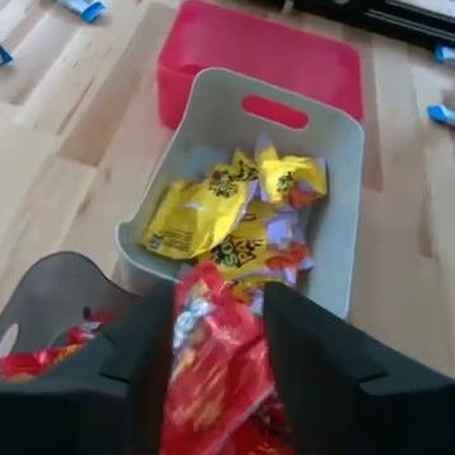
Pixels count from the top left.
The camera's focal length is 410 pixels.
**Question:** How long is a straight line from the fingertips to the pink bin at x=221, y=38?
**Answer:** Close to 0.386 meters.

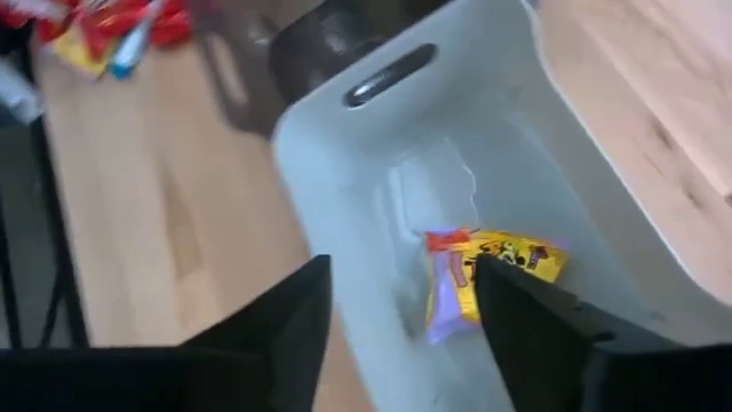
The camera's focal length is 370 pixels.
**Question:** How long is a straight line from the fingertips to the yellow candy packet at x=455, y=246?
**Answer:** Close to 0.109 meters.

